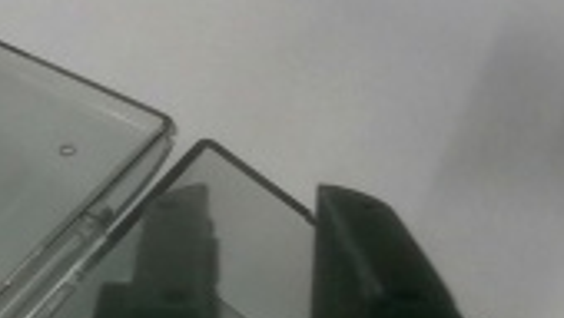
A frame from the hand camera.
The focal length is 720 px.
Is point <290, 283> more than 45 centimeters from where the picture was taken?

No

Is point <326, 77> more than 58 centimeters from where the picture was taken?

No

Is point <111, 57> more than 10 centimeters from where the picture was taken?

Yes

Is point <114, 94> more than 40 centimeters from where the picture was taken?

No

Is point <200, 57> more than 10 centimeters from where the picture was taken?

Yes

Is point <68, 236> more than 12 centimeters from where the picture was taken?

Yes

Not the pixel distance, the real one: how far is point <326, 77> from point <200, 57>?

4 centimeters

